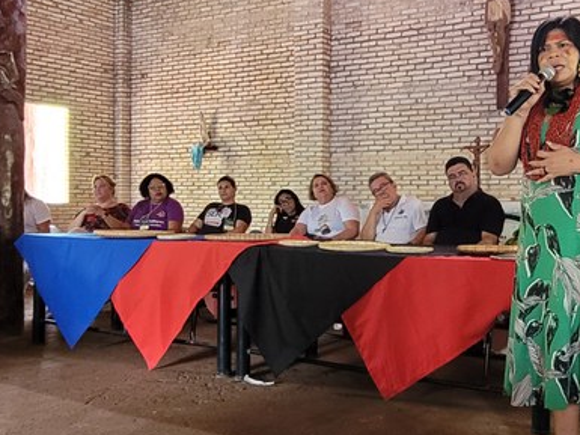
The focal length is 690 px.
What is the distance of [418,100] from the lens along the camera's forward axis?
8.69 m

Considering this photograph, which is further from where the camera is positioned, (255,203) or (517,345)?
(255,203)

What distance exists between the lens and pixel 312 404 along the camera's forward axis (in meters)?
3.78

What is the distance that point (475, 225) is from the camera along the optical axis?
4.89 m

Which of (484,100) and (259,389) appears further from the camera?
(484,100)

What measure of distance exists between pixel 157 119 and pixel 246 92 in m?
1.90

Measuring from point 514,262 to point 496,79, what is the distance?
5.54m

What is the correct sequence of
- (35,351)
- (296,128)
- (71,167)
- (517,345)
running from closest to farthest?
1. (517,345)
2. (35,351)
3. (296,128)
4. (71,167)

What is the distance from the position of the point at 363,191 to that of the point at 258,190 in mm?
1902

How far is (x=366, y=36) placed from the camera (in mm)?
9133

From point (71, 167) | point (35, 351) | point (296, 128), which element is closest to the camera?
point (35, 351)

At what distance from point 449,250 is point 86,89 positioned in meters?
9.13

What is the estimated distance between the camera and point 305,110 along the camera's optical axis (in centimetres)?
956

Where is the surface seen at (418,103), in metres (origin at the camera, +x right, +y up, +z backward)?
(1.65, 1.48, -8.69)

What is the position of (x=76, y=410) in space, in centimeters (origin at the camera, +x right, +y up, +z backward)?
(-111, -101, -386)

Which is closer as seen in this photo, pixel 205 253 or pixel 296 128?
pixel 205 253

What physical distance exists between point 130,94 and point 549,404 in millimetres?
10547

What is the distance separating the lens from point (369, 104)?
9088 millimetres

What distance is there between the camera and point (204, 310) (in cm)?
665

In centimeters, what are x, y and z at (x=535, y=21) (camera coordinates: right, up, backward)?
(291, 233, -780)

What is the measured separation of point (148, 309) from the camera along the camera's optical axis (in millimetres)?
4489

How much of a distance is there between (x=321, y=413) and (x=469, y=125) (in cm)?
552

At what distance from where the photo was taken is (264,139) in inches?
404
